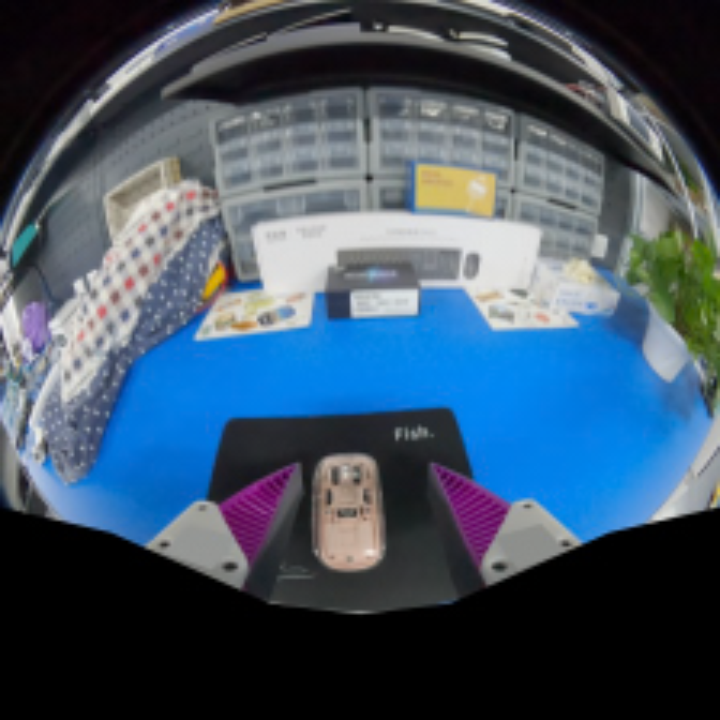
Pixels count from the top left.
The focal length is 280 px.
need distance the surface at <146, 403> to the surface at <155, 223>
[centimeters]
My estimate is 33.1 centimetres.
If you stretched a string from the surface at <560, 316> straight to the surface at <181, 239>, how long would it be (centimeters)?
Roughly 76.0 centimetres in a straight line.
Next: depth of the surface at <560, 316> minus depth of the surface at <406, 361>. [centimeters]
Around 7.1 centimetres, I think.
